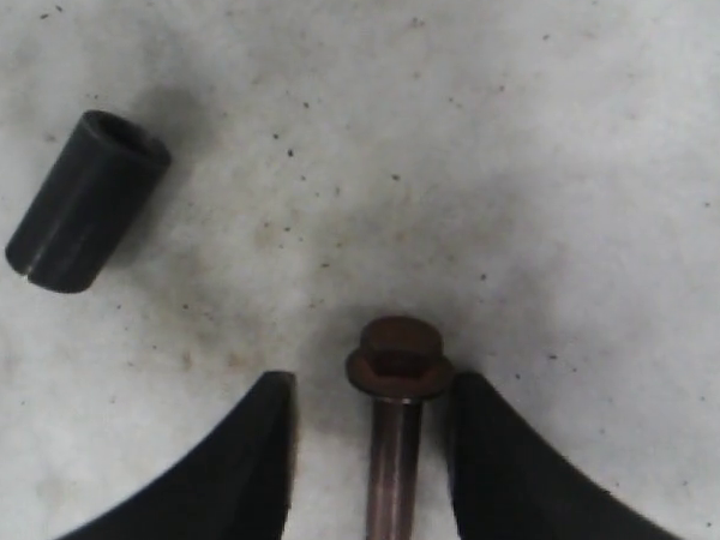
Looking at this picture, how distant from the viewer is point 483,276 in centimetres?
11.4

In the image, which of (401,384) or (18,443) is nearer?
(401,384)

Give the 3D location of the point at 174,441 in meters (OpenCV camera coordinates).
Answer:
(-0.043, 0.039, 0.139)

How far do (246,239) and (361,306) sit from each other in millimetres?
28

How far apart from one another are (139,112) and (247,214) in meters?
0.03

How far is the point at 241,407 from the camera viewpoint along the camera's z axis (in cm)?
9.8

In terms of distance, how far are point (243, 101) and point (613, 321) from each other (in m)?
0.08

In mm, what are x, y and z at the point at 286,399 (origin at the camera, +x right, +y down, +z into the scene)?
(-13, 23, 105)

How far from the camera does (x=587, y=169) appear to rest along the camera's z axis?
4.15 inches

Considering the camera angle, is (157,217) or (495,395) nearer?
(495,395)

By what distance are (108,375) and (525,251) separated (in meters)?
0.10

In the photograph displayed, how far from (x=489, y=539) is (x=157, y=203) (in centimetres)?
8.9

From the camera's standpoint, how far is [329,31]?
109 mm

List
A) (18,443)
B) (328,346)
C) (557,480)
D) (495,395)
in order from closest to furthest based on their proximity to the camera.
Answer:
1. (557,480)
2. (495,395)
3. (328,346)
4. (18,443)

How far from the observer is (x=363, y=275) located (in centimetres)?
11.9

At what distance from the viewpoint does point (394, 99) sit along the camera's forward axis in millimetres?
109

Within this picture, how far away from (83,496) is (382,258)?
97mm

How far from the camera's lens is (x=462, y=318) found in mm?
117

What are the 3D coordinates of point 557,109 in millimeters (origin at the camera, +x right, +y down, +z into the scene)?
(35, -28, 104)

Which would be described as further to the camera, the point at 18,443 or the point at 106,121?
the point at 18,443

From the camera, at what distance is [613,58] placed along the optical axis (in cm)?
10.0

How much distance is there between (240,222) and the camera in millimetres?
122

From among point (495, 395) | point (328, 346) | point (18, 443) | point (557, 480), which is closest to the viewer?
point (557, 480)
